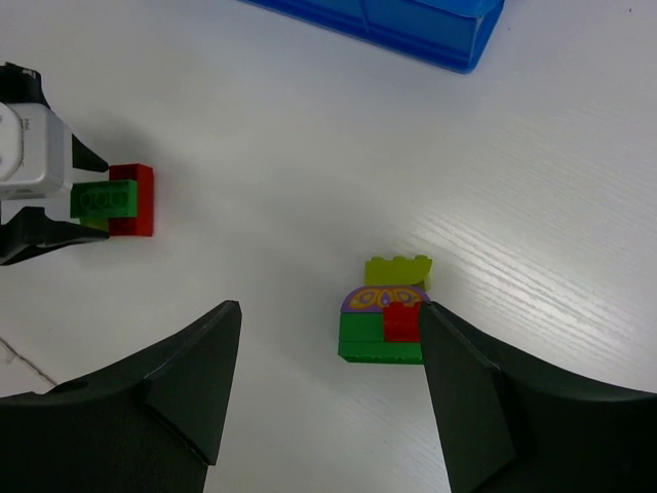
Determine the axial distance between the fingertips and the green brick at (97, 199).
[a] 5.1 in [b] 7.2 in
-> b
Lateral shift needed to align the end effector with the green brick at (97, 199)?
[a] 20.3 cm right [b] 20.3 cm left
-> b
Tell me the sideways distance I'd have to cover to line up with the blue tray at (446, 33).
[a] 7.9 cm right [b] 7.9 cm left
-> a
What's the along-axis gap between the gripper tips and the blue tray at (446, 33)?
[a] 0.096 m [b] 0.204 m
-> b
